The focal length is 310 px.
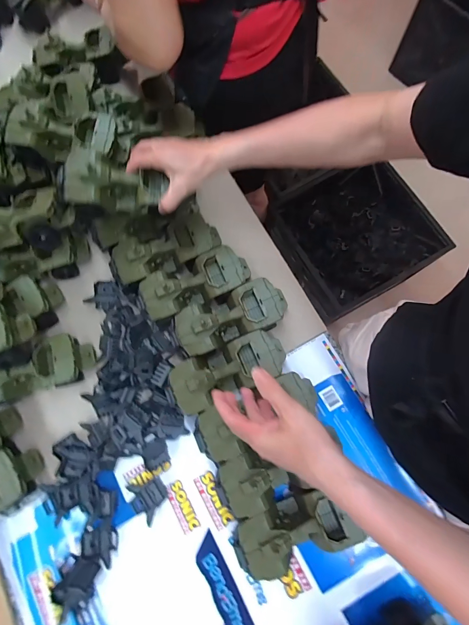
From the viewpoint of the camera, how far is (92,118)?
50.9cm

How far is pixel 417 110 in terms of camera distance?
277 millimetres

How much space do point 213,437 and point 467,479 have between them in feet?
0.976

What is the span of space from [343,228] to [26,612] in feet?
3.947

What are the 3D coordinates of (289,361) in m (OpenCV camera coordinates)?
(0.097, 0.085, 0.540)

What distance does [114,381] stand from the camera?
1.706 feet

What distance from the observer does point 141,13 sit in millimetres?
395

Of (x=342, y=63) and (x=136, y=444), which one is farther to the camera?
(x=342, y=63)

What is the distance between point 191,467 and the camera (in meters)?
0.511

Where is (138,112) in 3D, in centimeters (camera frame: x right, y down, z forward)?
(-18.9, -39.4, 60.9)

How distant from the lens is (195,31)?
1.528 ft

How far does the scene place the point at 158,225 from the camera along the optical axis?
569mm

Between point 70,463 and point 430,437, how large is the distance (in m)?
0.517

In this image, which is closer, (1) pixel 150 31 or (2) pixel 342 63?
(1) pixel 150 31

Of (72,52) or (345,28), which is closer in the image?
(72,52)

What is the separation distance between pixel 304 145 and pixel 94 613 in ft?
2.396

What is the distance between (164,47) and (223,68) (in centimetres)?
11.5

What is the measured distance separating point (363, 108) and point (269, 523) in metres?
0.534

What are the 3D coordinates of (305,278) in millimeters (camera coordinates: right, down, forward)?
(240, -116, 1050)

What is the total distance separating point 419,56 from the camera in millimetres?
1224

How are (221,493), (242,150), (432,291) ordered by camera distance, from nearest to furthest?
(242,150) < (221,493) < (432,291)

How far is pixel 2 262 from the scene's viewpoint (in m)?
0.529

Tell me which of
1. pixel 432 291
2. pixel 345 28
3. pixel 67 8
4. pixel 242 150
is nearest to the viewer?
pixel 242 150
